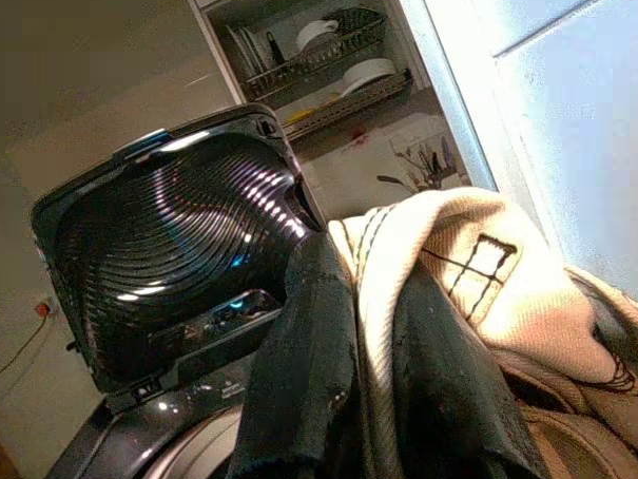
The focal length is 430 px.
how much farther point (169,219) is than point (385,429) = 686 millimetres
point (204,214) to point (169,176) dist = 87 millimetres
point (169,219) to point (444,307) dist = 739 millimetres
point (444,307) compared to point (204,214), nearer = point (444,307)
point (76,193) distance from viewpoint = 729 millimetres
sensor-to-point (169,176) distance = 739 millimetres
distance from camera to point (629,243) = 205 millimetres
